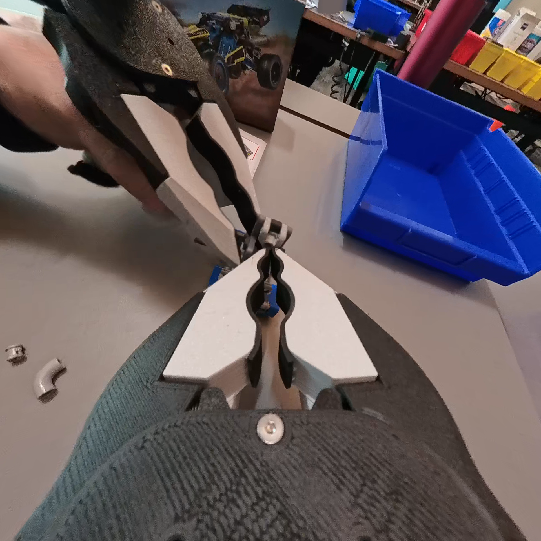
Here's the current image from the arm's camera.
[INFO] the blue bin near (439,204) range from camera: 378 mm.
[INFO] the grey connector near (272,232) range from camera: 150 mm.
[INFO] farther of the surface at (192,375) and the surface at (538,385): The surface at (538,385).
